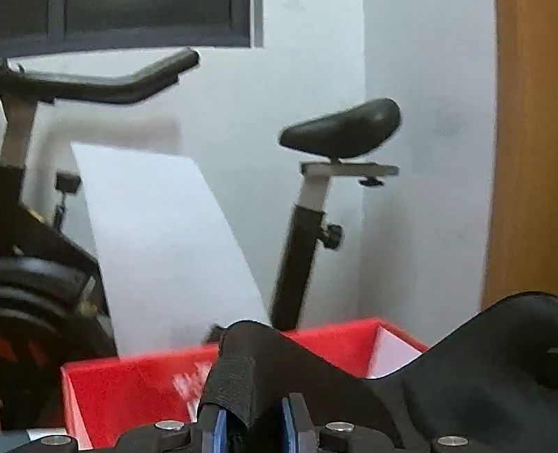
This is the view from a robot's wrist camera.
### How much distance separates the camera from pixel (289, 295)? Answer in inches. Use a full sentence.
From where the picture was taken, pixel (289, 295) is about 41 inches away.

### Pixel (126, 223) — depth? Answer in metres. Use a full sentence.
The z-distance from the camera to pixel (126, 223) is 0.92 metres.

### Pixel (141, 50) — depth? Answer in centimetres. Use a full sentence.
The camera sees pixel (141, 50) at a depth of 116 centimetres.

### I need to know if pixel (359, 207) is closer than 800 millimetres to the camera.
nope

